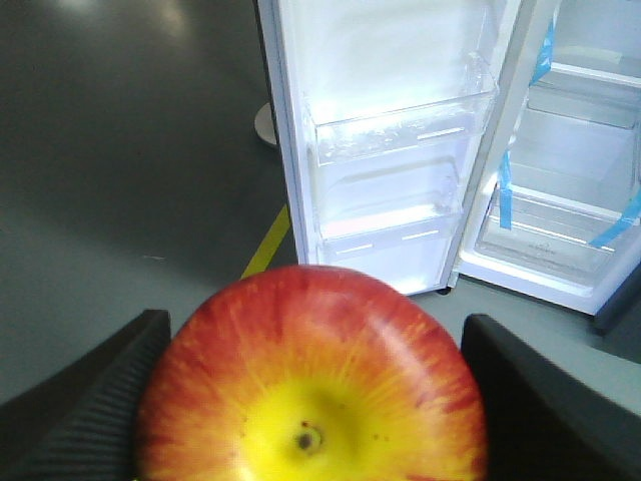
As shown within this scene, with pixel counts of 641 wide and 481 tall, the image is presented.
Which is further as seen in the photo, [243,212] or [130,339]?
[243,212]

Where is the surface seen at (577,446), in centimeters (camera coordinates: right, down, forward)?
(3.6, 3.0, 6.9)

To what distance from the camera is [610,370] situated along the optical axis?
119.1 centimetres

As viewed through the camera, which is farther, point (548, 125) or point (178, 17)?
point (178, 17)

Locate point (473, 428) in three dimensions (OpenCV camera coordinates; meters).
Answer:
(0.028, 0.037, 0.092)

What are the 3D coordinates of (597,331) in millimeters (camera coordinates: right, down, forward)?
(701, 266, 1252)

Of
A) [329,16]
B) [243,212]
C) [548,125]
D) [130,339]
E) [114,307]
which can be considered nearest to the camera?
[130,339]

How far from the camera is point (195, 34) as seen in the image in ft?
7.227

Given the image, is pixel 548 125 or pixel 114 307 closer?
pixel 548 125

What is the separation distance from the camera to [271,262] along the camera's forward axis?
144.2 cm

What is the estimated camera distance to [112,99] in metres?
1.964

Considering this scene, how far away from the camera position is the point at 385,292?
4.03 inches

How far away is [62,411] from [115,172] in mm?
1784

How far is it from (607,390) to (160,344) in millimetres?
1329

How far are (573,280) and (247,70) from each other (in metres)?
1.430

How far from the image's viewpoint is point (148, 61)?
210.2cm

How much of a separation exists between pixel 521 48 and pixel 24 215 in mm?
1557

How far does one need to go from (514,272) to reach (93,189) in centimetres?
134.2

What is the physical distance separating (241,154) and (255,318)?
166.8 centimetres

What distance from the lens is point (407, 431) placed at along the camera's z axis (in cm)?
8.8

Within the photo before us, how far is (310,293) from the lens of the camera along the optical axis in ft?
0.325

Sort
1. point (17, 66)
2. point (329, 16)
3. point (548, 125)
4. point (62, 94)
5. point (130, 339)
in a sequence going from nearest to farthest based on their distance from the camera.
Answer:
1. point (130, 339)
2. point (329, 16)
3. point (548, 125)
4. point (62, 94)
5. point (17, 66)

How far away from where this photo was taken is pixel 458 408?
9.2 centimetres
